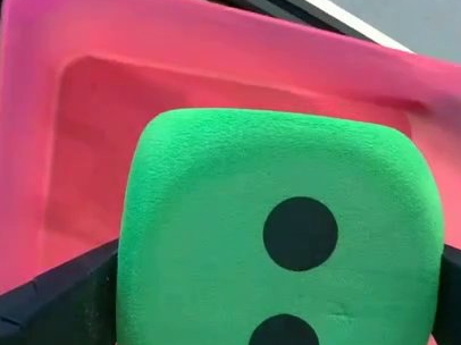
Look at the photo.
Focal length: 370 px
<question>The distance from the gripper fingertips to the pink bin at (44, 112) is what? Reply in plain English.</question>
<answer>My estimate: 5.8 inches.</answer>
<question>how far from the die at (278, 276) are the gripper tips right now
Reply in plain English.</question>
<answer>It measures 1.2 inches.</answer>
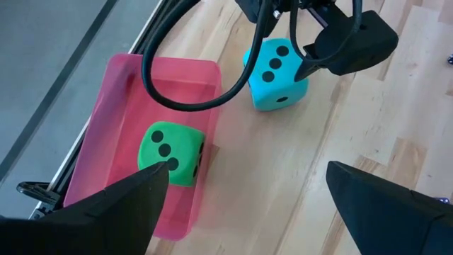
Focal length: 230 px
<question>The distance from the gripper fingertips to the pink tray at (116, 142) is what? Reply in plain English.</question>
<answer>My estimate: 14.1 inches.</answer>
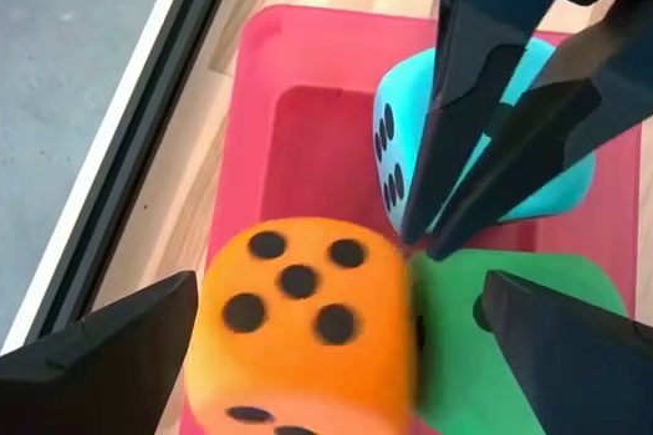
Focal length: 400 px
<question>The distance from the gripper fingertips to the teal die at (565, 190) is what? Reply in plain English.</question>
<answer>My estimate: 4.4 inches.</answer>
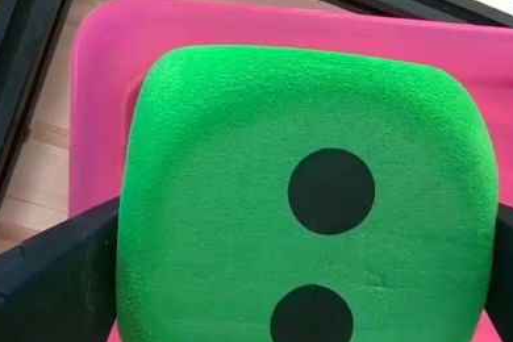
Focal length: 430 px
<question>The distance from the gripper fingertips to the bright green die at (308, 240) is what? Reply in plain English.</question>
<answer>My estimate: 1.0 inches.</answer>
